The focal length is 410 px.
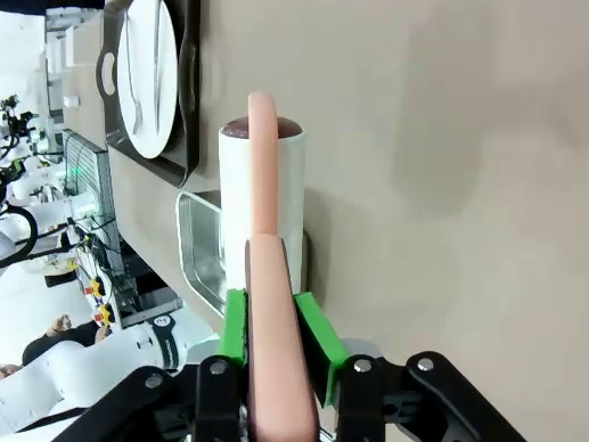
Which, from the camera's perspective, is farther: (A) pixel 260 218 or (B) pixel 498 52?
(B) pixel 498 52

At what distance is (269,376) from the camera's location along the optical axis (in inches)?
4.69

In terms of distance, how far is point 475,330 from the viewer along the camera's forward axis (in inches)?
10.39

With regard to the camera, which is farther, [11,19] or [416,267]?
[11,19]

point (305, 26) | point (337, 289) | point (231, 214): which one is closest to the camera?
point (231, 214)

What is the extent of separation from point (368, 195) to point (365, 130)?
0.164ft

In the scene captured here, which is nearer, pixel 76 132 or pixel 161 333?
pixel 161 333

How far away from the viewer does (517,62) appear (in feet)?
0.671

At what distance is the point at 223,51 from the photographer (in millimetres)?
428

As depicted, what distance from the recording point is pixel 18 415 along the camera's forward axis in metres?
0.620

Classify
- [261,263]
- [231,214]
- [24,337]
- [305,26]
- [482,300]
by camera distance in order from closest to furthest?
[261,263]
[231,214]
[482,300]
[305,26]
[24,337]

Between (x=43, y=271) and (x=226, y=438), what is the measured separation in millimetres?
4434

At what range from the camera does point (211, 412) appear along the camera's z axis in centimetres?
9.6

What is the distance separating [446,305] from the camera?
0.919 ft

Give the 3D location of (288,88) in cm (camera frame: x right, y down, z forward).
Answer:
(-0.5, -12.0, 36.1)

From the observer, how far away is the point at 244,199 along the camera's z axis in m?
0.196

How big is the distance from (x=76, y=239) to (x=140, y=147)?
2.009 meters

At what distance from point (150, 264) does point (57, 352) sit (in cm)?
29.0

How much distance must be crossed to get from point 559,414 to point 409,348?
0.134 m

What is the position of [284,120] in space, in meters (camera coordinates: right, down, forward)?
(-0.005, -0.052, 0.211)

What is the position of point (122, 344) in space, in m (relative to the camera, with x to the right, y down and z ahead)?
(-0.361, 0.263, 0.798)

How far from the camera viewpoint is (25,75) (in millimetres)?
3258

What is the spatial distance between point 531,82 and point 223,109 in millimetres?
333
